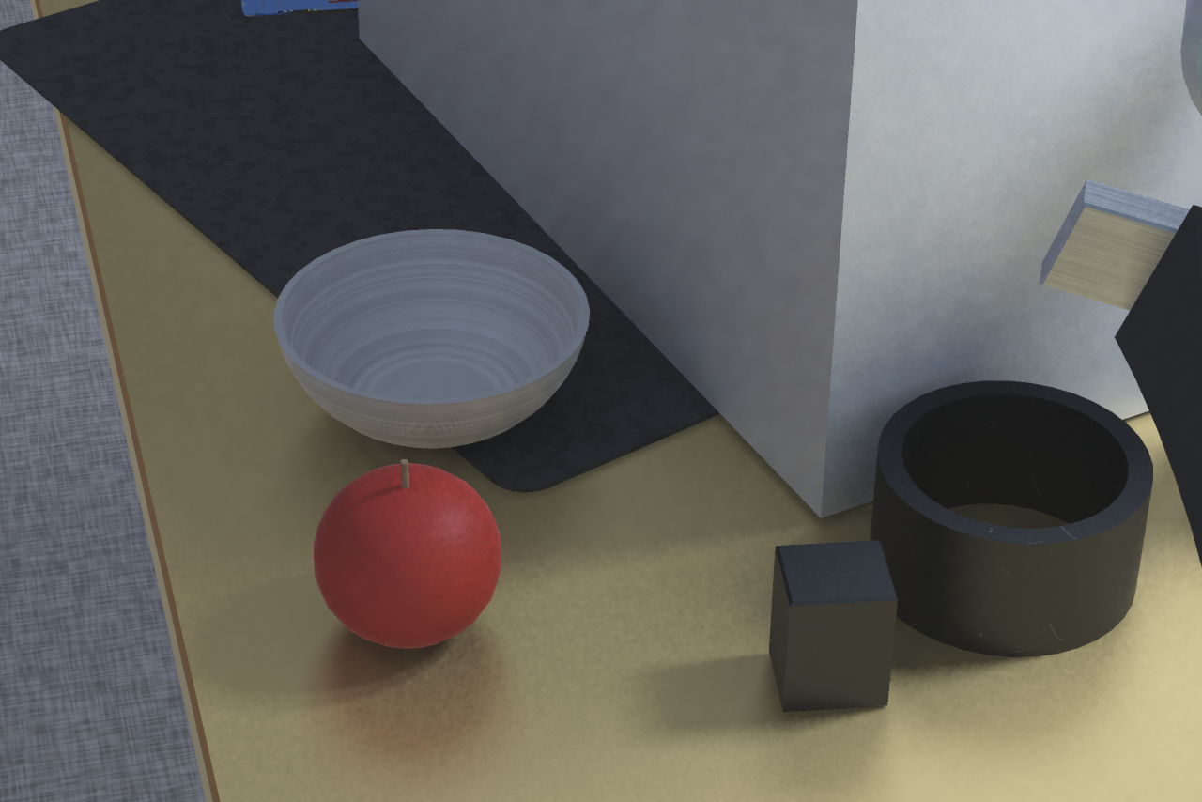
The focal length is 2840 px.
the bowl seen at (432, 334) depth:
108.0 centimeters
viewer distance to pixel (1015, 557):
92.2 centimeters
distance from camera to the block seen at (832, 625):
90.2 centimeters
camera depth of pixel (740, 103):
97.4 centimeters
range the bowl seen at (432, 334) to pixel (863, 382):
18.7 centimeters
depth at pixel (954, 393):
98.7 centimeters
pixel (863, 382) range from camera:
97.7 centimeters
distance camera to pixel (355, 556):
91.3 centimeters
